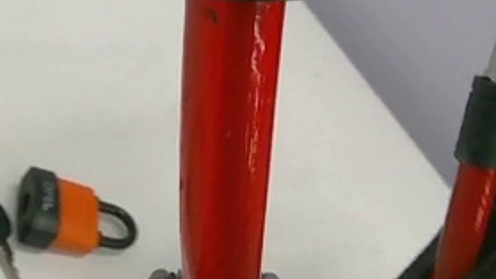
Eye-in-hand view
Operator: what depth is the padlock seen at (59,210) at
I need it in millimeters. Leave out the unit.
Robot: 382
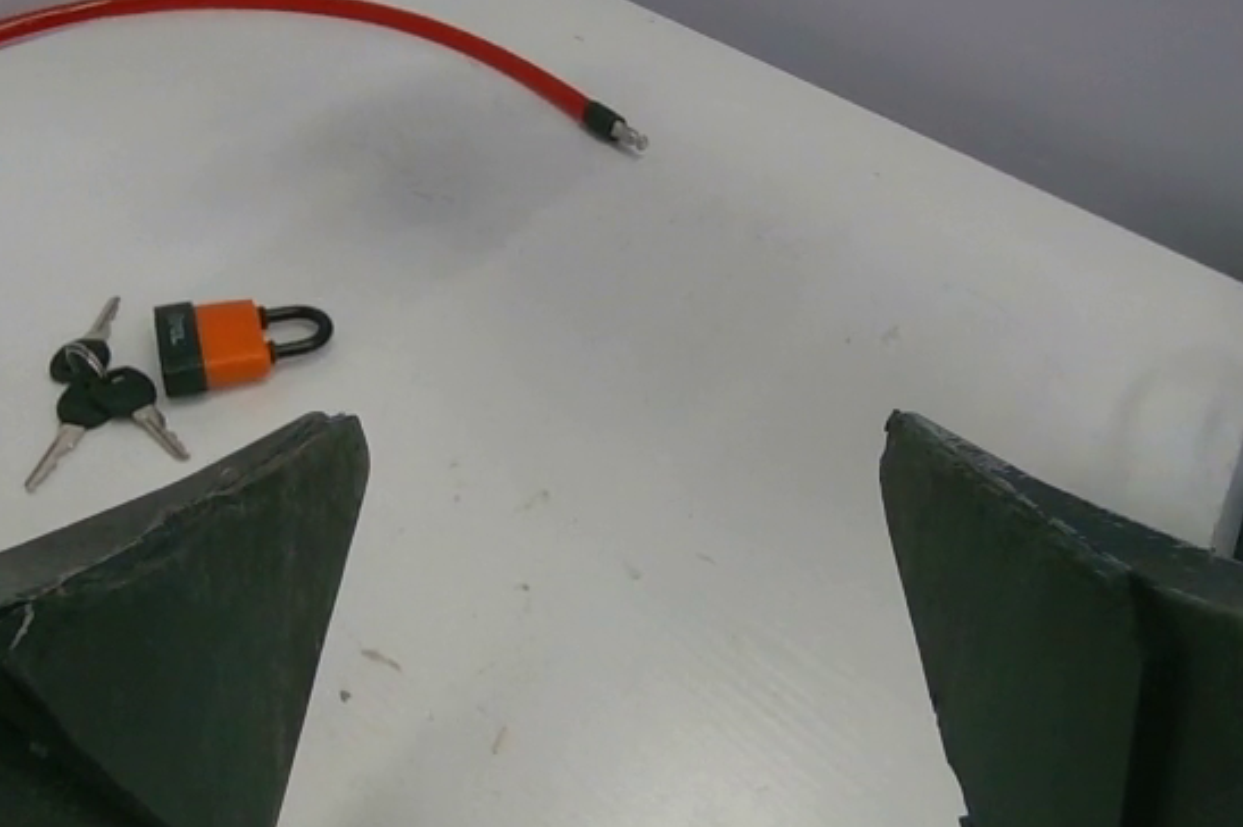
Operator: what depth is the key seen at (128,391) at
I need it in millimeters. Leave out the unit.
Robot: 366
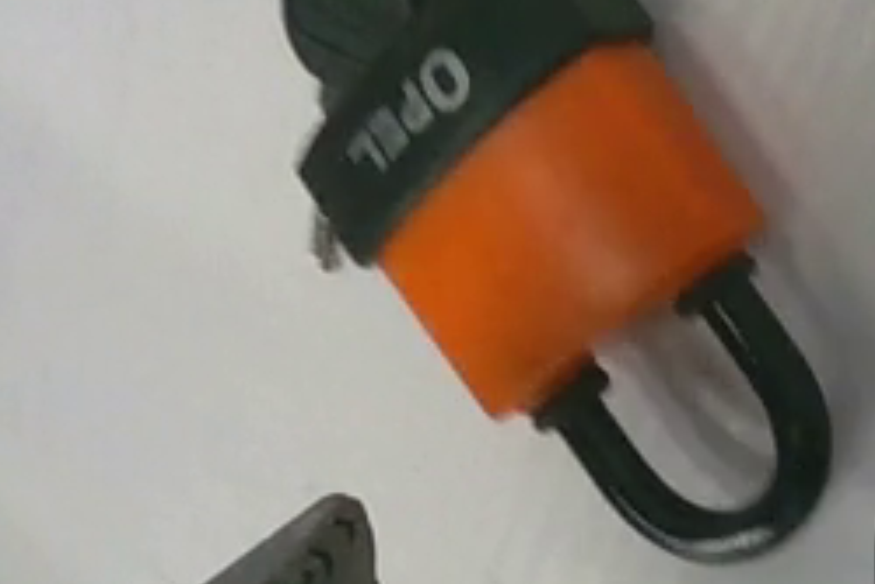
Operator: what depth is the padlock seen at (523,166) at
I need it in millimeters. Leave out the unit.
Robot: 148
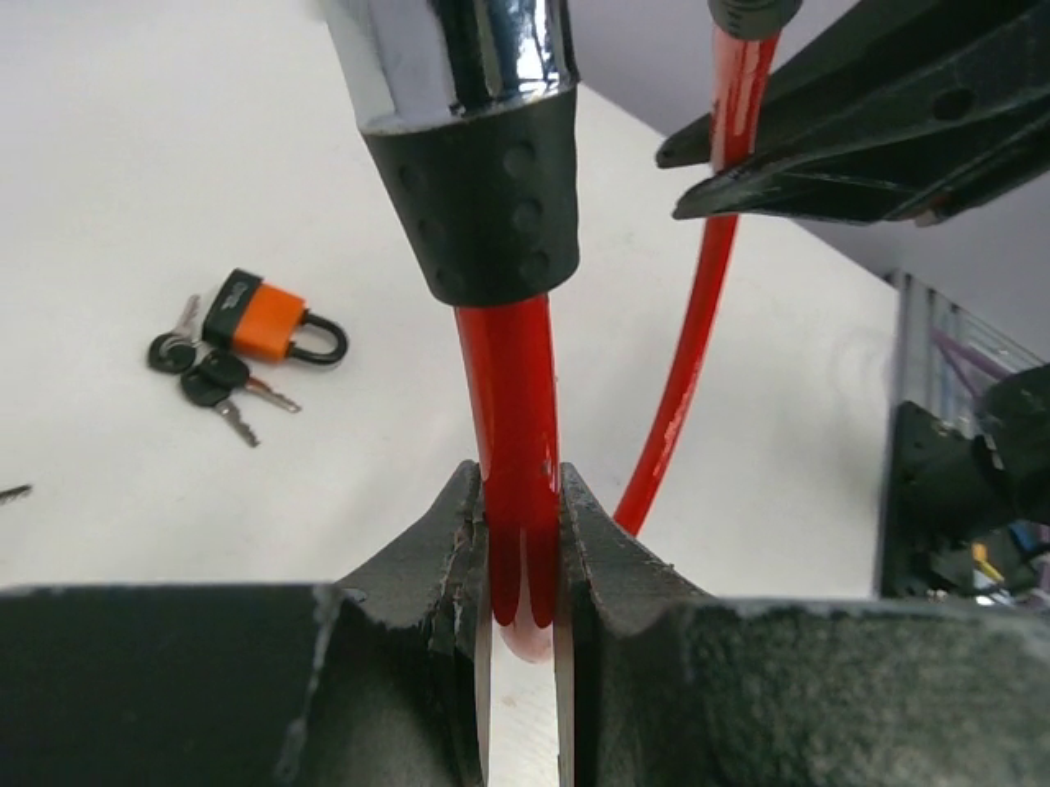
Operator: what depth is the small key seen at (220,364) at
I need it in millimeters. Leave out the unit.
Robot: 333
